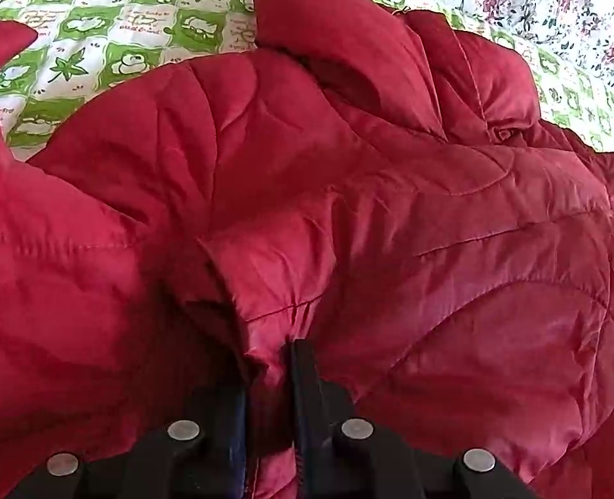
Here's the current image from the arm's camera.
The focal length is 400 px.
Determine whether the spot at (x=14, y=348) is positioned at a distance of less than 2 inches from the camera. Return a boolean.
False
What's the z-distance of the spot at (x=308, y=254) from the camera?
4.7 inches.
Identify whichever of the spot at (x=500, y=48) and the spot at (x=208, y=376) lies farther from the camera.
The spot at (x=500, y=48).
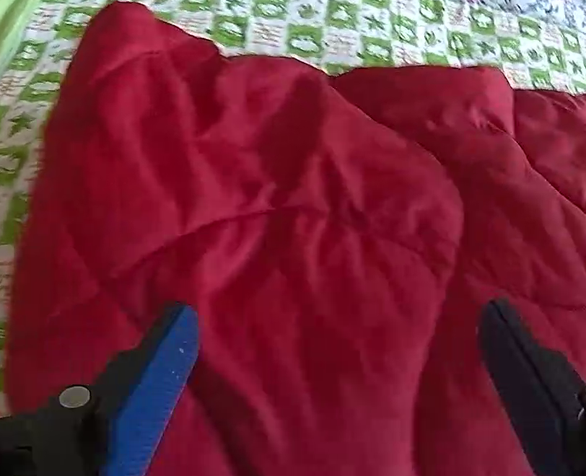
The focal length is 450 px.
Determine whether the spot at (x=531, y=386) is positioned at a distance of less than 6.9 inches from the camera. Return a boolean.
True
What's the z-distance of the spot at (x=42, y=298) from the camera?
6.2 inches.
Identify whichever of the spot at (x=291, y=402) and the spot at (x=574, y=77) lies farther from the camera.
The spot at (x=574, y=77).
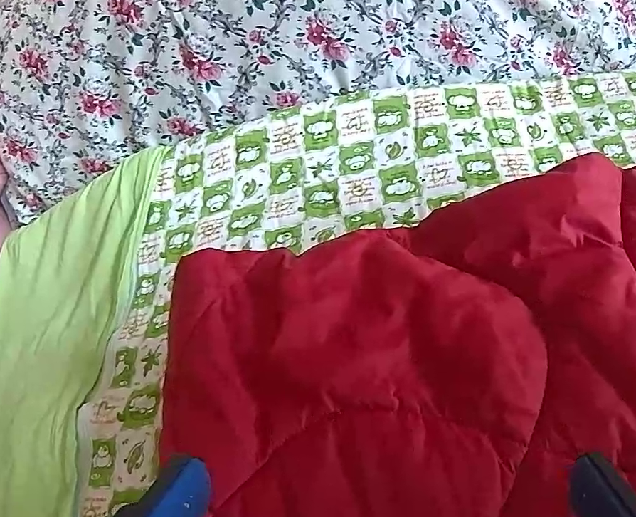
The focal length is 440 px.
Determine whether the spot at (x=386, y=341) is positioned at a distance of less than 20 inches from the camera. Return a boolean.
True
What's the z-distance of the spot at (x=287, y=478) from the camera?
6.6 inches.
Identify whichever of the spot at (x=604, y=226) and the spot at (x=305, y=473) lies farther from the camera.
The spot at (x=604, y=226).
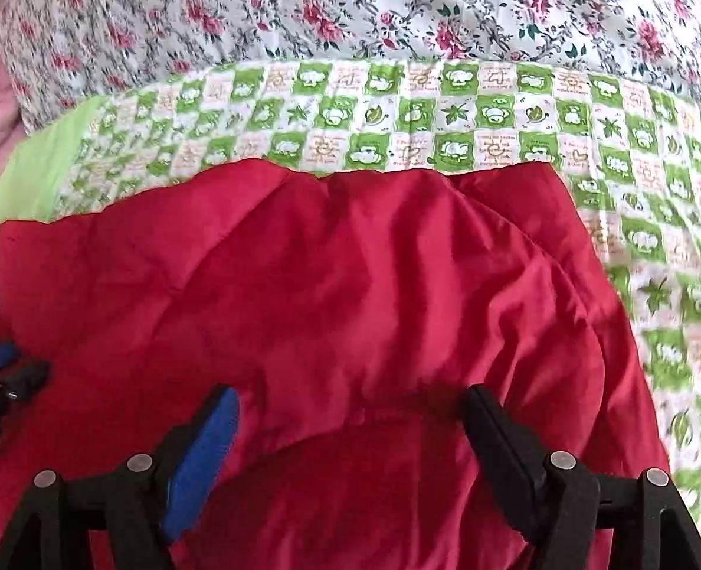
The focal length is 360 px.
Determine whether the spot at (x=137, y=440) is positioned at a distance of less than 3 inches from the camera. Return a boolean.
False
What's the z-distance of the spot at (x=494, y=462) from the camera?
3.2 inches.
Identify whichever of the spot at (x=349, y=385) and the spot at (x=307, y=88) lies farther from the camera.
The spot at (x=307, y=88).
